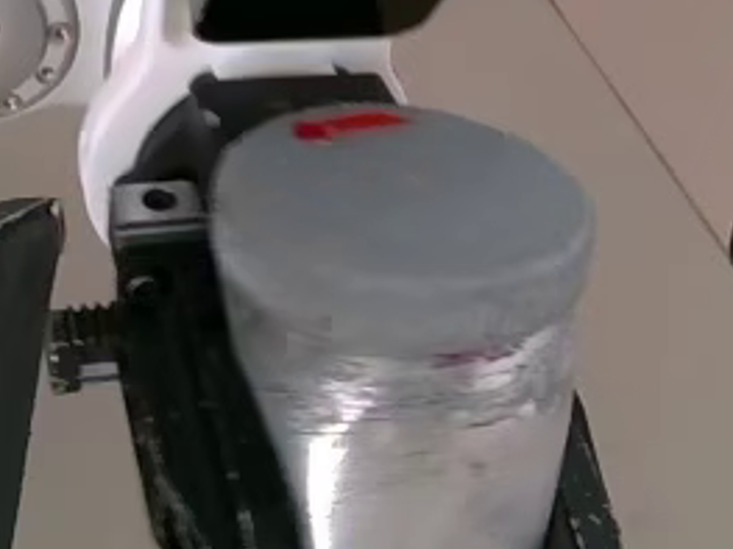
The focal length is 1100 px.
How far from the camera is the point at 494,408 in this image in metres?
0.12

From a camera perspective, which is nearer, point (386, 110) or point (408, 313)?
point (408, 313)

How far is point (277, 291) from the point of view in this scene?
0.11m

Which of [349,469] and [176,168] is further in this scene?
[176,168]

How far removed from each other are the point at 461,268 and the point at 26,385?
4.5 centimetres

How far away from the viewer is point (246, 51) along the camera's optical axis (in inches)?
6.87

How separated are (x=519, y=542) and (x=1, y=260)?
0.232 ft

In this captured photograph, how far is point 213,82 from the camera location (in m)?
0.18

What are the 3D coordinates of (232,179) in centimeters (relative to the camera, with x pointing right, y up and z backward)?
(-1.6, 1.1, -13.1)

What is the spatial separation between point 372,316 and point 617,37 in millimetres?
539

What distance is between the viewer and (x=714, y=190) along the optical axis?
51.1 cm

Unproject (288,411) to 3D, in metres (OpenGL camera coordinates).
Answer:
(-0.008, -0.014, -0.119)

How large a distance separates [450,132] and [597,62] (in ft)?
1.53

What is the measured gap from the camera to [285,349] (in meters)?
0.11

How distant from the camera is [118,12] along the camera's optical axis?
0.24 metres

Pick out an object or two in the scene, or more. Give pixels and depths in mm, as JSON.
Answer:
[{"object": "grey lid", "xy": [405, 215], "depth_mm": 123}]

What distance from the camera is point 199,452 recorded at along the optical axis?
0.422ft
